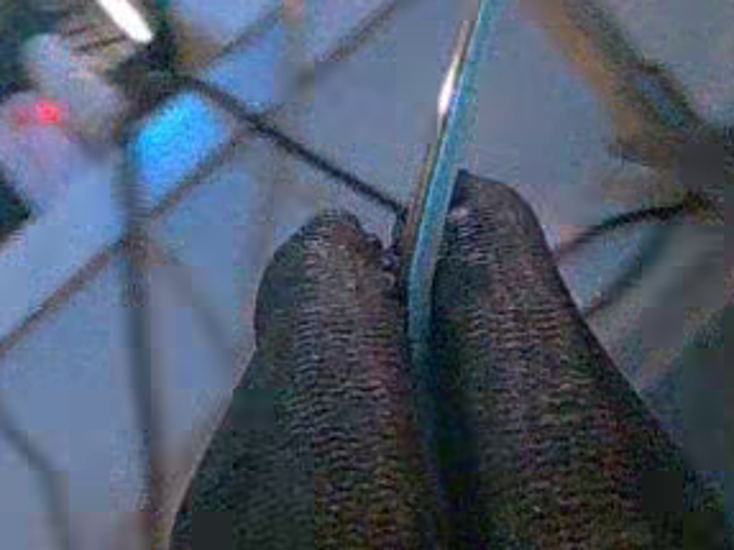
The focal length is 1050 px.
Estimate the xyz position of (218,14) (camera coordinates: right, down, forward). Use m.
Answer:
(-0.075, -0.131, 0.512)

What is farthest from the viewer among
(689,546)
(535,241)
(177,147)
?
(177,147)

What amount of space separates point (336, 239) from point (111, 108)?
0.472 meters

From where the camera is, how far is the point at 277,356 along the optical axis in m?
0.076

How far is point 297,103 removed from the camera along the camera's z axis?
557mm

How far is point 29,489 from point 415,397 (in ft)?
1.662

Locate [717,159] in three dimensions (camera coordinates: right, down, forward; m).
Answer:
(0.176, -0.058, 0.524)

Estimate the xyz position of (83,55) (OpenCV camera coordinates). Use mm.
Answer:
(-152, -117, 538)

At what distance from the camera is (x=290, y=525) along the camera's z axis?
6.3 centimetres

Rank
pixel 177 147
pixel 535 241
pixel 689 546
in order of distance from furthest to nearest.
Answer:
1. pixel 177 147
2. pixel 535 241
3. pixel 689 546

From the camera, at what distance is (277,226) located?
1.841 feet

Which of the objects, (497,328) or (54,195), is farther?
(54,195)

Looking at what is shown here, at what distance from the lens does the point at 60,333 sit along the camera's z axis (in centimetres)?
53.6

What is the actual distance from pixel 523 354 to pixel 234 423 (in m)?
0.021

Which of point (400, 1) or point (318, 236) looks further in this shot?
point (400, 1)

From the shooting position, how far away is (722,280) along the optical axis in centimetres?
52.5

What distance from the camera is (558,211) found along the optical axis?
0.585 meters

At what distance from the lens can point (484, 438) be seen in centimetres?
7.0

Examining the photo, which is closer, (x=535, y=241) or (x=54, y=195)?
(x=535, y=241)

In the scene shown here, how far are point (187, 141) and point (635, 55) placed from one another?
239 mm

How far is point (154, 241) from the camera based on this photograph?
540 millimetres
